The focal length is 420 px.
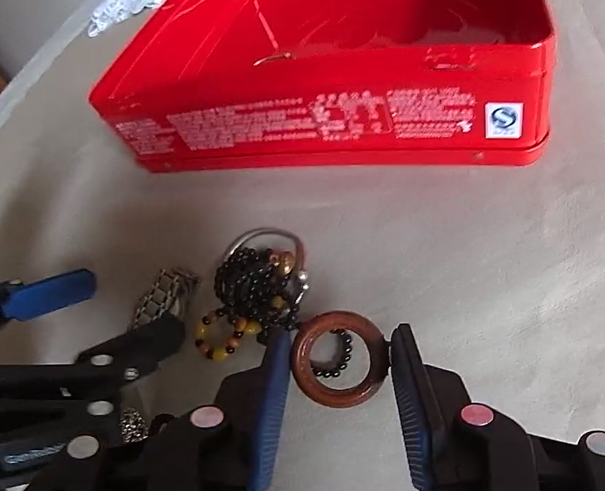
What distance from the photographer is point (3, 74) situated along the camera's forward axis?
1.229 meters

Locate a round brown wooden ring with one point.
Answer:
[336,368]

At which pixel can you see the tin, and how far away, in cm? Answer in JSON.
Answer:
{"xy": [340, 120], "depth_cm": 18.1}

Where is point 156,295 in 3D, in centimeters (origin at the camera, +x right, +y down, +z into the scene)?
(-7.4, 2.5, 20.1)

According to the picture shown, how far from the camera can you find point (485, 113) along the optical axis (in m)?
0.154

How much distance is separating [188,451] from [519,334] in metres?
0.123

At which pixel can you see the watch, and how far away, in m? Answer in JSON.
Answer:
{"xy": [166, 298], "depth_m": 0.196}

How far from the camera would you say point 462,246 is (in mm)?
165

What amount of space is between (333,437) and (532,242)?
111 millimetres

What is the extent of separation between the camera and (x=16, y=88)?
565mm

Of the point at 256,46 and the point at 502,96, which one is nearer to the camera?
the point at 502,96

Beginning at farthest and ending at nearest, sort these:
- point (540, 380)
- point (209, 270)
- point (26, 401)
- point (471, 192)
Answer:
point (209, 270) > point (471, 192) > point (540, 380) > point (26, 401)

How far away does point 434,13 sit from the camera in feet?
0.831

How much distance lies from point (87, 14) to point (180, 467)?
834 mm

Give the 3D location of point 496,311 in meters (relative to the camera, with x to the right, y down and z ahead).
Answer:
(0.073, 0.026, 0.146)

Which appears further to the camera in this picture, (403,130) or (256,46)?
(256,46)

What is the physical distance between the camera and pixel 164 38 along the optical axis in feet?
0.885

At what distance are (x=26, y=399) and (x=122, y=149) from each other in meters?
0.228

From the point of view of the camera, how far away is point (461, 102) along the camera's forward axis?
0.501ft

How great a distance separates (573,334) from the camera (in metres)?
0.130
